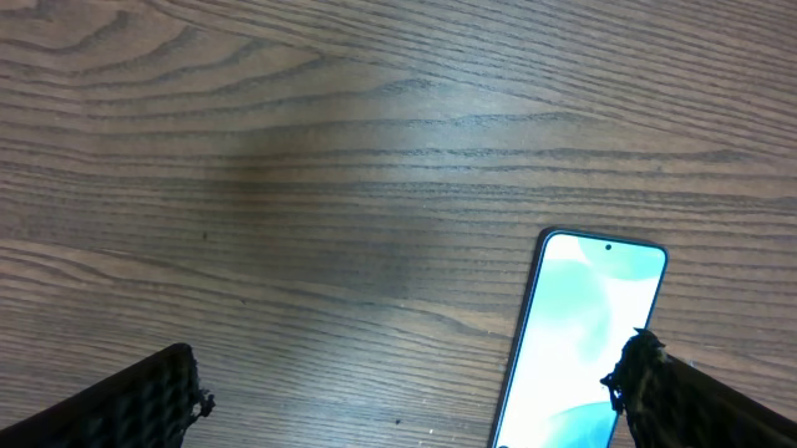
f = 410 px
How far is the phone at (595,275) in front of your fingers, counting only the gripper's forward direction?
12.2cm more.

left or right of the gripper, the phone at (595,275)?
The phone at (595,275)? right.

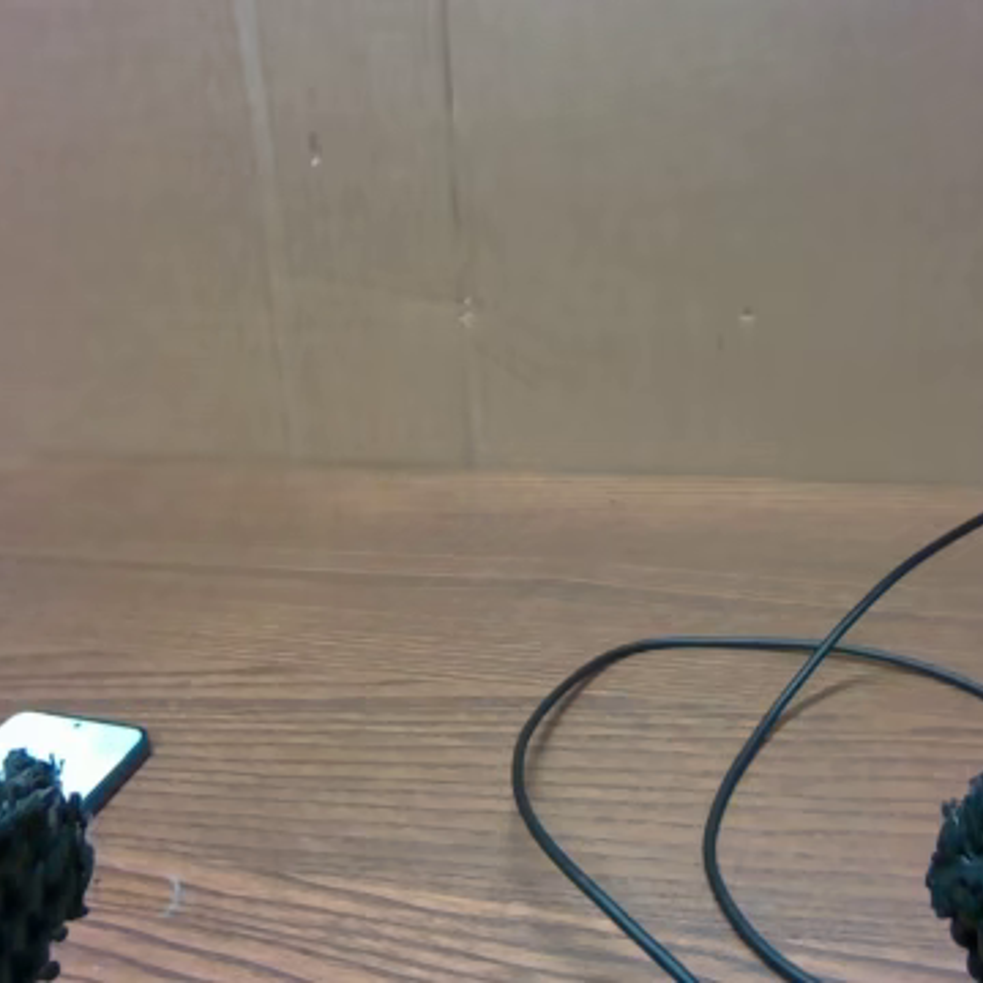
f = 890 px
How far is the phone at (99,749) in front of your fingers, counting only the gripper's forward direction?
22.4cm more.

left or right of the gripper, the phone at (99,749)?
The phone at (99,749)? left.

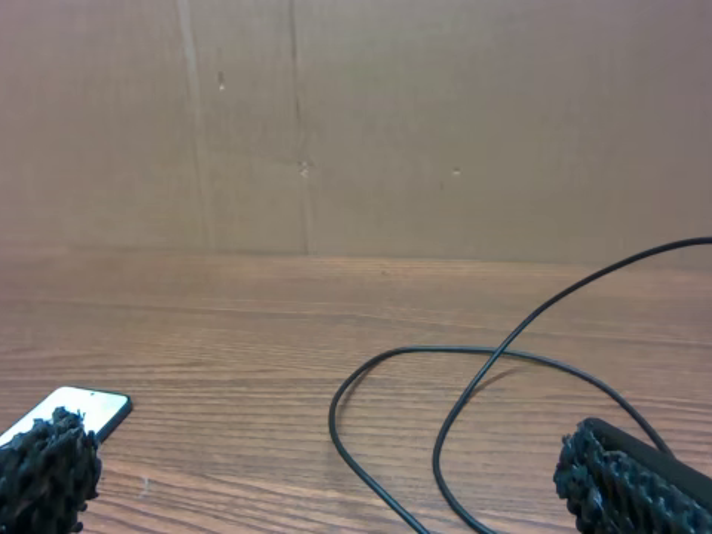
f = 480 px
How far is the phone at (104,407) in front of your fingers, counting only the gripper's forward direction?
22.4cm more.

left or right of the gripper, the phone at (104,407)?
The phone at (104,407)? left.

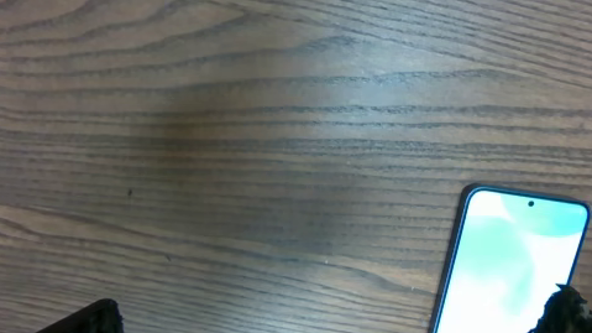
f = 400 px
How far is the phone at (518,232) in front of your fingers, counting only the gripper's forward direction?
12.2cm more.

left or right of the gripper, the phone at (518,232)?
The phone at (518,232)? right.

